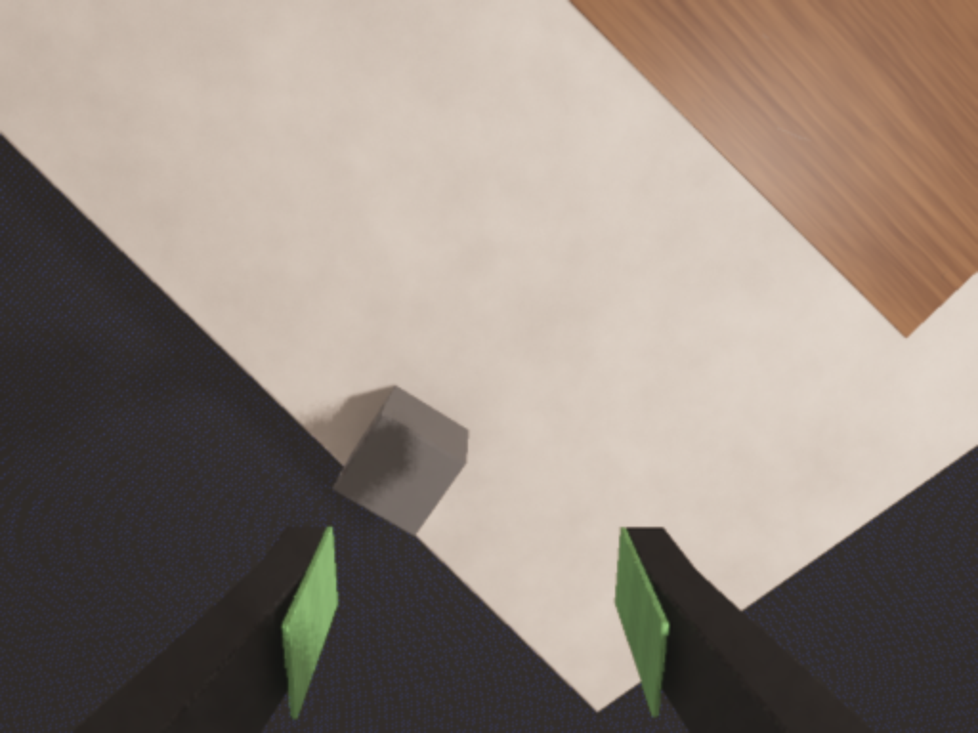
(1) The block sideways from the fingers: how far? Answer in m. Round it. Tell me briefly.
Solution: Something like 0.04 m left.
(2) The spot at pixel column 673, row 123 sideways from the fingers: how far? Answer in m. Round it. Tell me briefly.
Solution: Something like 0.10 m right.
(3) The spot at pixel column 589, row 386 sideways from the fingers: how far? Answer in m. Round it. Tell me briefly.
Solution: Something like 0.06 m right.
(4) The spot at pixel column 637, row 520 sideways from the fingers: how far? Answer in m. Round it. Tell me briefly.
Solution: Something like 0.09 m right.
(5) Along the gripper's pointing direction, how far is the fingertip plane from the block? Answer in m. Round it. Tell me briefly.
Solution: About 0.13 m, forward only.
